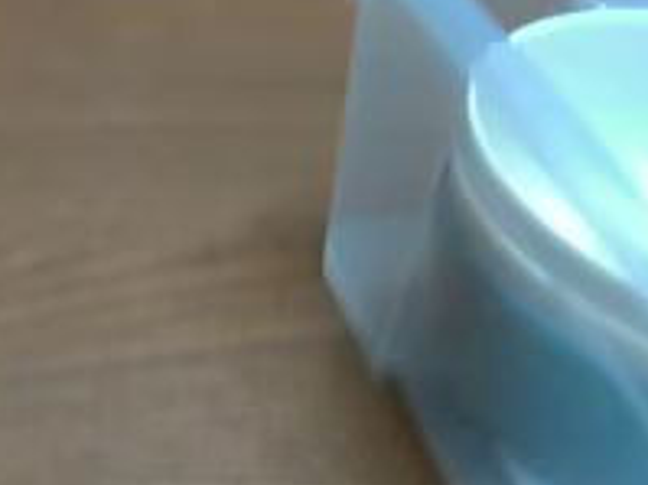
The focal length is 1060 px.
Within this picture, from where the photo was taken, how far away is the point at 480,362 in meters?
0.327

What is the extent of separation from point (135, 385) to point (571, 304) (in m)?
0.141

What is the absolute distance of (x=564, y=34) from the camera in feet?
1.235

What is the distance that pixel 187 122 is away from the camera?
486mm

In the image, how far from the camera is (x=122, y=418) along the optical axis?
1.096ft

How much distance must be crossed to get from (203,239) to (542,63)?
135mm

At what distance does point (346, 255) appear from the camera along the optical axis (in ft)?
1.321

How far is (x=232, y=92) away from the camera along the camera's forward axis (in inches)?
20.23

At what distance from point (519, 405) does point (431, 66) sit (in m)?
0.100

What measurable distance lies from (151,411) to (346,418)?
0.065 metres

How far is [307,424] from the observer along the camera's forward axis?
1.149 ft

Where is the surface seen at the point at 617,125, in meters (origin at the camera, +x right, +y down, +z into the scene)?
(0.096, -0.038, 0.399)

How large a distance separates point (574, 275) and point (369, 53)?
0.366ft

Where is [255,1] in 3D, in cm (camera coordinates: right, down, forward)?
(-4.0, -12.9, 59.5)

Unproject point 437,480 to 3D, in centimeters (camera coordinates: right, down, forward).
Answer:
(3.4, 7.5, 34.2)

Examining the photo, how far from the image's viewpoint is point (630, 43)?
390 millimetres

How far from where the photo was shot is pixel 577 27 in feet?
1.243

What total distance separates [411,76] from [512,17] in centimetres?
8.2
